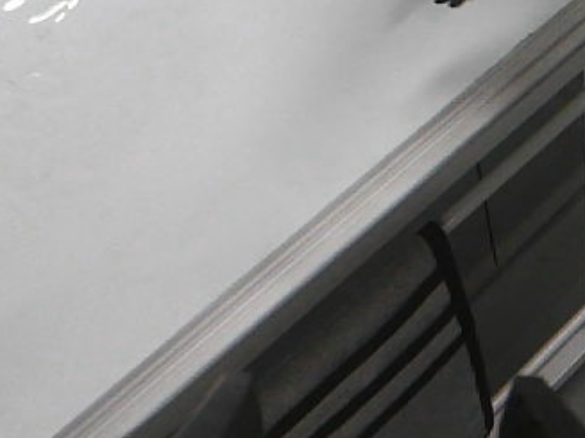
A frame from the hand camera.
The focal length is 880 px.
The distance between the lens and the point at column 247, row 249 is 13.8 inches.
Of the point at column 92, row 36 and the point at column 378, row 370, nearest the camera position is the point at column 92, row 36.
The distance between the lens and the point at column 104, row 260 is 12.9 inches.
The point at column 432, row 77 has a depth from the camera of 14.5 inches.
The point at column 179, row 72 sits 12.9 inches from the camera.
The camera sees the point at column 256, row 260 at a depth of 13.9 inches.
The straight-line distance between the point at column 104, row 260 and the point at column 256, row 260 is 2.3 inches.
